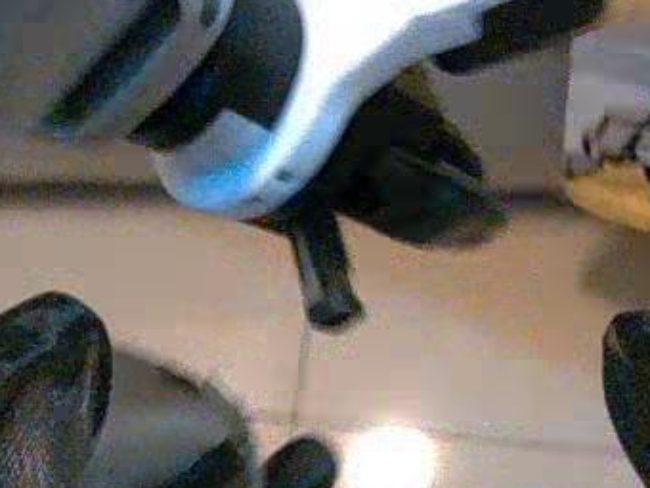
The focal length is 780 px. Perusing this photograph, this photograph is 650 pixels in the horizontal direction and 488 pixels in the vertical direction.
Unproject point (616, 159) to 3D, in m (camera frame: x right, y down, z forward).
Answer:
(0.217, -0.062, 0.590)

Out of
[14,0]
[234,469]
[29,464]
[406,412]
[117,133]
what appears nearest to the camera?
[29,464]

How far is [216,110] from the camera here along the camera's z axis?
177mm

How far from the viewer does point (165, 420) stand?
37.8cm

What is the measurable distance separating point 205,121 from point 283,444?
62.0cm

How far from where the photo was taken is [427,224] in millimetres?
215

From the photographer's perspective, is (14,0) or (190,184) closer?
(14,0)

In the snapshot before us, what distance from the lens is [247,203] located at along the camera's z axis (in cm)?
18.8

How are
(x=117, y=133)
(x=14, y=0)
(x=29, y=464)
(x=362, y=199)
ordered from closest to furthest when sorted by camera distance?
(x=29, y=464) < (x=14, y=0) < (x=117, y=133) < (x=362, y=199)

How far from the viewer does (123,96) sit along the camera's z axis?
0.161m

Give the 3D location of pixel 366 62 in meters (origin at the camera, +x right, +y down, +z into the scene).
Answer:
(0.009, -0.039, 0.168)

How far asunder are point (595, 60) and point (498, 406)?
349 mm

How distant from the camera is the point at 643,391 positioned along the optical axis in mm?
95

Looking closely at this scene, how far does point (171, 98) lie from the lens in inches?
6.81

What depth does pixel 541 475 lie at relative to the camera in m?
0.714

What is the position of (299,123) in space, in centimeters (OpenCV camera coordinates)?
(-0.6, -2.7, 17.6)

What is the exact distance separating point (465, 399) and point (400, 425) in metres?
0.068

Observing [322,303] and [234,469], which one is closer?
[322,303]

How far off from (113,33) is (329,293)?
0.264ft

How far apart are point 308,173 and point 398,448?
60.1 centimetres

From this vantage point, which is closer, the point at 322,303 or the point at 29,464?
the point at 29,464

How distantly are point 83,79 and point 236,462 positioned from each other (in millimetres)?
317

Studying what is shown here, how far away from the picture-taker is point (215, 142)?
183mm
